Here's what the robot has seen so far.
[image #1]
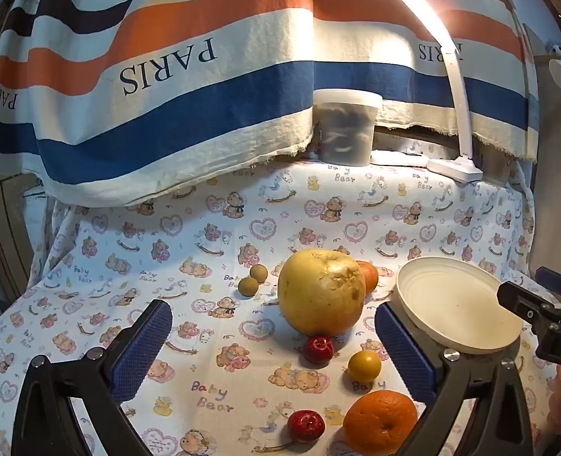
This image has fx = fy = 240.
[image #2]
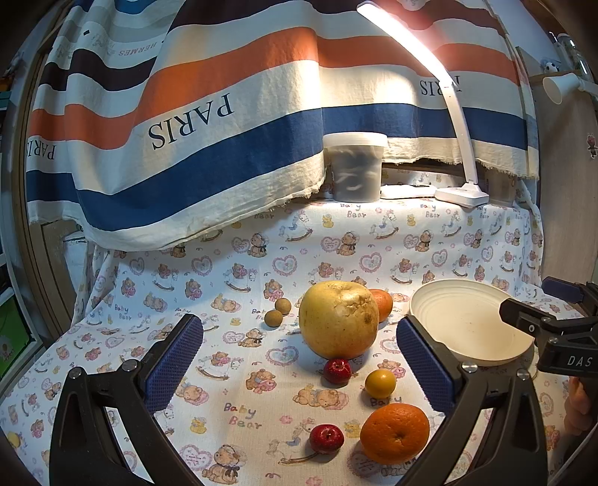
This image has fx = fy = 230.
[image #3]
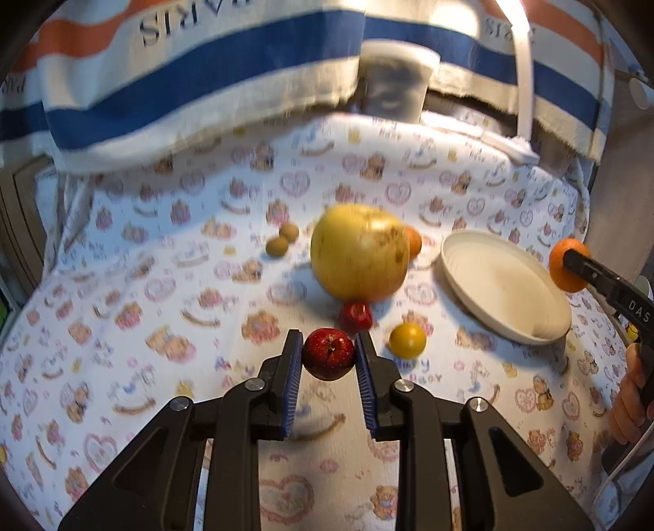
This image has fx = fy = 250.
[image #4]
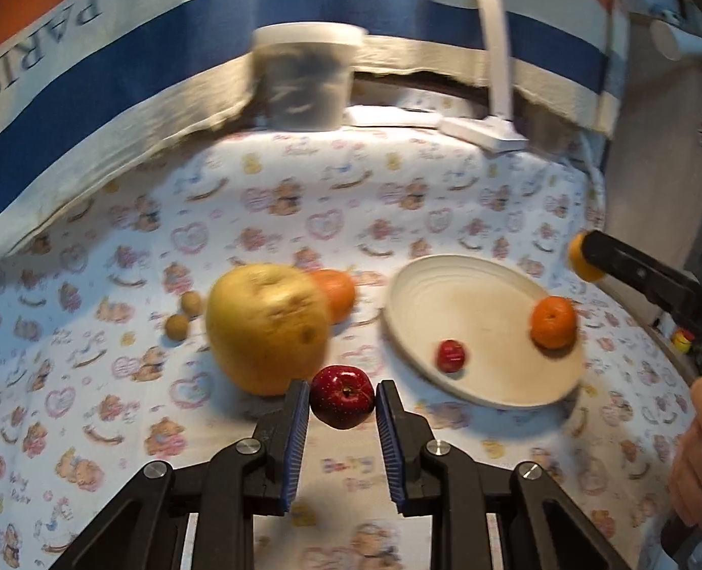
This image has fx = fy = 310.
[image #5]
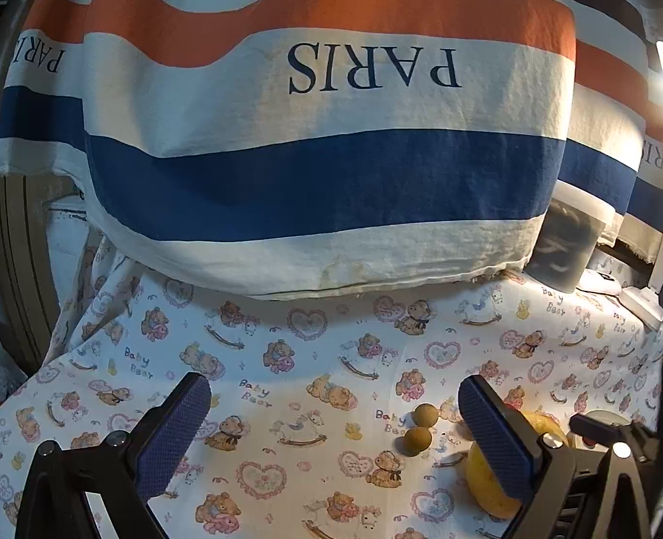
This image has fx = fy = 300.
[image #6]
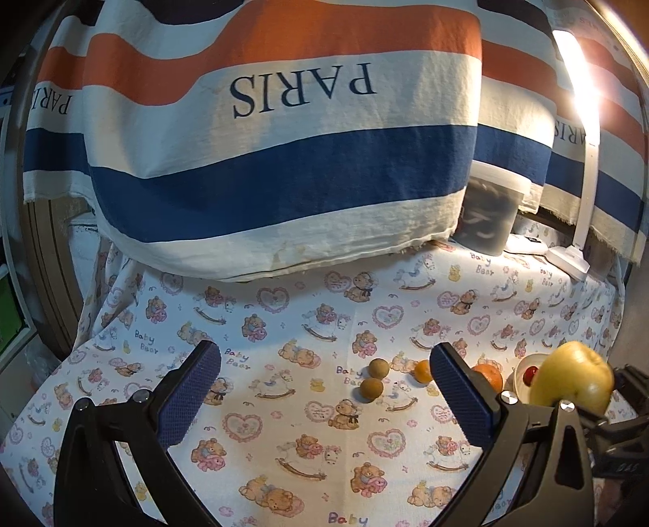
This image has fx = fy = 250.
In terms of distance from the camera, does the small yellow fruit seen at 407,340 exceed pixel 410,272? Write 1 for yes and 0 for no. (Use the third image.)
0

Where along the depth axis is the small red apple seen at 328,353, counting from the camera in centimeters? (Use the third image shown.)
10.5 centimetres

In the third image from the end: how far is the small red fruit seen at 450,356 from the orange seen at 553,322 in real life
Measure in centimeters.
11.0 centimetres

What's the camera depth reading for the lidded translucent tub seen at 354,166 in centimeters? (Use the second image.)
31.7 centimetres

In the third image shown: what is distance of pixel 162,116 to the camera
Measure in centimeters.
17.6 centimetres

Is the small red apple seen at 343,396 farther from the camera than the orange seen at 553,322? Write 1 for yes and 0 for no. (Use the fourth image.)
0

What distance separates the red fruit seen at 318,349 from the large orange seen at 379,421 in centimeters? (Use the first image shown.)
9.0 centimetres

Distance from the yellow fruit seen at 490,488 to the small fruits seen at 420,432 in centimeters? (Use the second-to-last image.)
8.1 centimetres

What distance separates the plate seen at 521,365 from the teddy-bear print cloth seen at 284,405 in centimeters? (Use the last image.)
31.1 centimetres

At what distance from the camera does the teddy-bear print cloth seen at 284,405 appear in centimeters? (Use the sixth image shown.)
21.4 centimetres

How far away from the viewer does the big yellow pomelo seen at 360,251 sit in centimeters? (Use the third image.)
18.0 centimetres

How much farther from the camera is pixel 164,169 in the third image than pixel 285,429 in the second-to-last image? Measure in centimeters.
3.3 centimetres

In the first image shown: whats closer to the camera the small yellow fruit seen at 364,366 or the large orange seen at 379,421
the large orange

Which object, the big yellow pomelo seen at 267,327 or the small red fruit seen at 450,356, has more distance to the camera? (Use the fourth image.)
the small red fruit

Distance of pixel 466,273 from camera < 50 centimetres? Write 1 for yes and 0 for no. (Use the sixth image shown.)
1

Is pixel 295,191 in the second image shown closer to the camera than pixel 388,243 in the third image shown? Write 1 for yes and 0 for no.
0

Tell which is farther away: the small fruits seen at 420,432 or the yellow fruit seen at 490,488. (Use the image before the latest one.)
the small fruits

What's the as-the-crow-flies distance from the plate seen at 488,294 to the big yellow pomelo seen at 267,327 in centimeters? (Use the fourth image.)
23.8 centimetres

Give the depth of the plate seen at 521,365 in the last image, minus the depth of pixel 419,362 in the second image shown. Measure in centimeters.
16.3 centimetres

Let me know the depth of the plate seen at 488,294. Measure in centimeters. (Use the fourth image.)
30.7 centimetres

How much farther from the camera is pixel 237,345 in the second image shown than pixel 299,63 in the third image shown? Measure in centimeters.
7.6 centimetres

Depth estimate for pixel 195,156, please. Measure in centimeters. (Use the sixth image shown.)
16.5 centimetres

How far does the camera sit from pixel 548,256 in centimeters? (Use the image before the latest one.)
24.3 centimetres

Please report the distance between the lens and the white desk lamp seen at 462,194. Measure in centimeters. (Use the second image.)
31.1 centimetres

